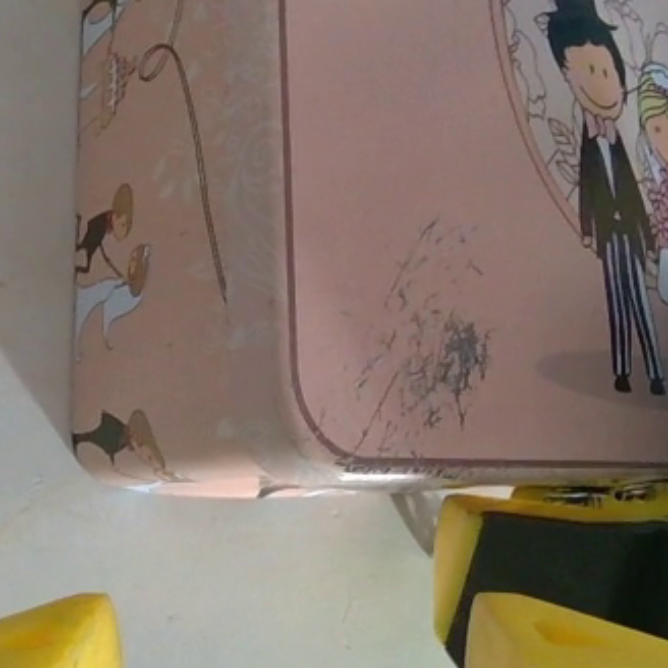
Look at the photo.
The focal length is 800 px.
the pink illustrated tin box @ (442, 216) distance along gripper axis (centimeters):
7.8
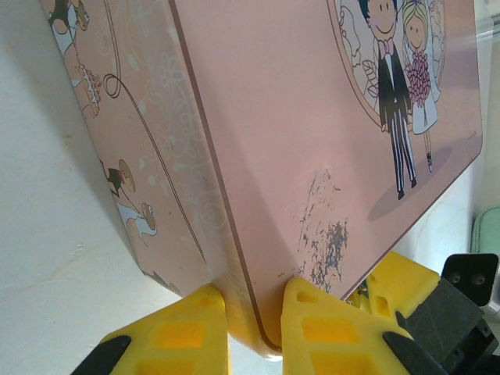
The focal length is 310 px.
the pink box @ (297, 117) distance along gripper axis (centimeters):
2.2
